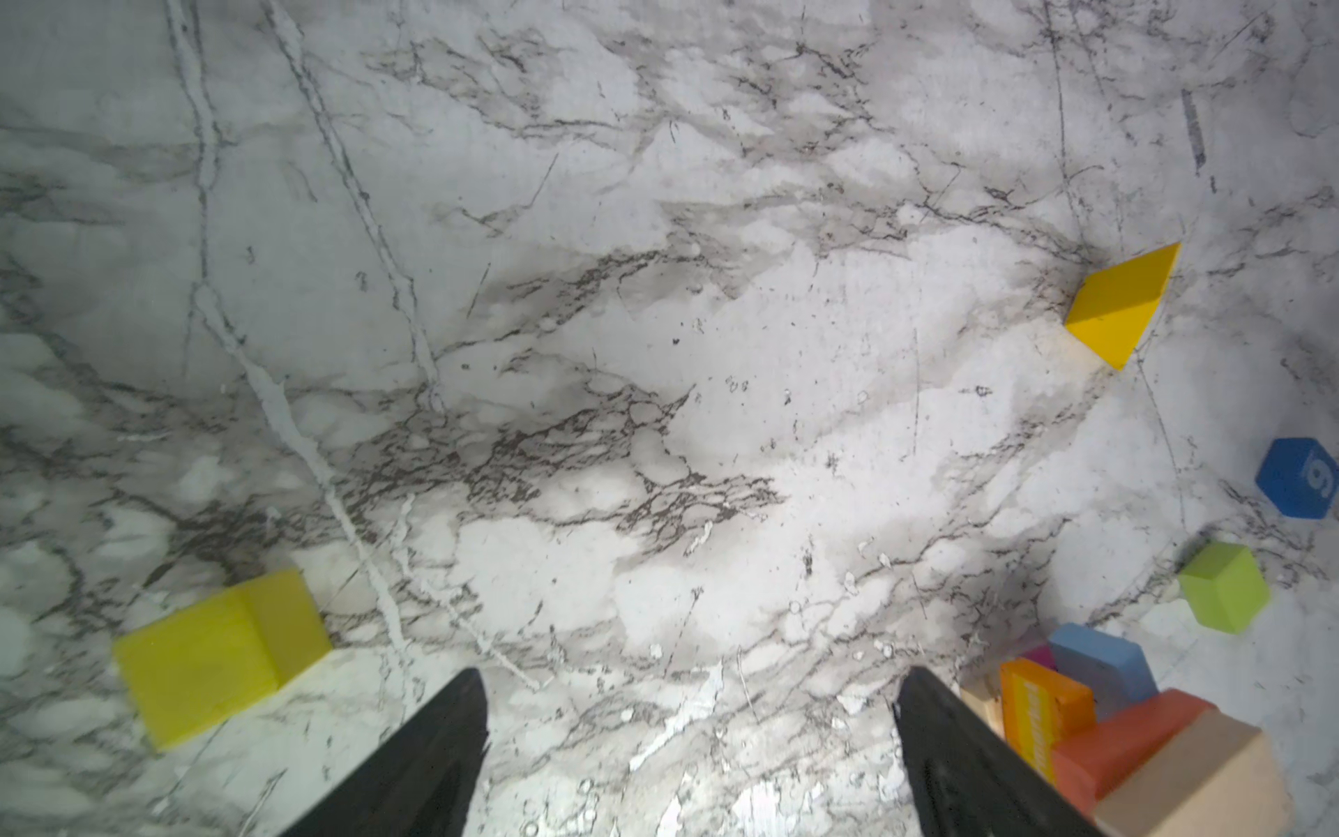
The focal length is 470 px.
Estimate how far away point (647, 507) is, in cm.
18.3
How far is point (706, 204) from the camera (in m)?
0.195
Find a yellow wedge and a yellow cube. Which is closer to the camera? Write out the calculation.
Yellow wedge: at (1120, 304), depth ~ 21.2 cm
Yellow cube: at (217, 653), depth ~ 12.6 cm
Compare the depths: 12.6 < 21.2
Closer: yellow cube
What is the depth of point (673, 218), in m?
0.192
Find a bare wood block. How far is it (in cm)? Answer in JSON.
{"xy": [1194, 783], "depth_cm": 14.4}
